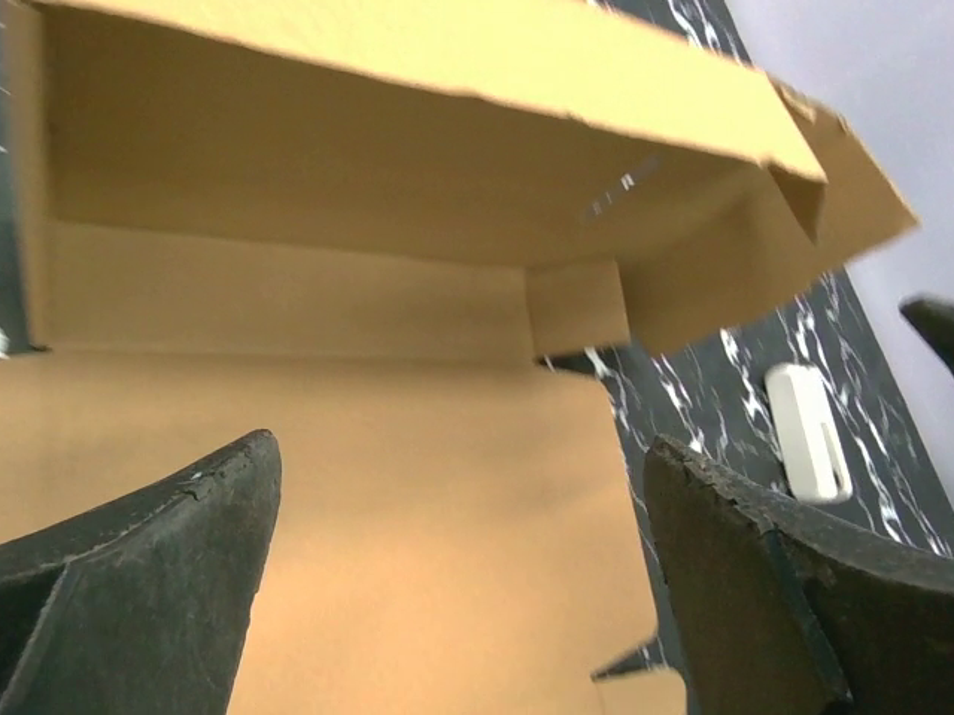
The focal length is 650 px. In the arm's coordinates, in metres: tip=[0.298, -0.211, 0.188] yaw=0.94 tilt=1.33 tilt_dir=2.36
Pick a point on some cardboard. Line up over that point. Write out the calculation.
Cardboard: pixel (364, 200)
Spot straight below the gripper: (259, 534)
Gap right in the picture ≈ 0.005 m
Gap up in the picture ≈ 0.127 m
Picture right, in the arm's axes = (cos(yaw), sin(yaw)) = (cos(0.94), sin(0.94)) = (0.590, 0.808)
Picture up, in the arm's axes = (-sin(yaw), cos(yaw)) = (-0.808, 0.590)
Move = gap right · picture right + gap up · picture up = 0.005 · (0.590, 0.808) + 0.127 · (-0.808, 0.590) = (-0.100, 0.079) m
New position = tip + move = (0.298, -0.211) + (-0.100, 0.079) = (0.198, -0.132) m
Distance to move = √((-0.100)² + 0.079²) = 0.127 m
Lined up already (within 0.02 m)? 0.127 ≥ 0.02, so no
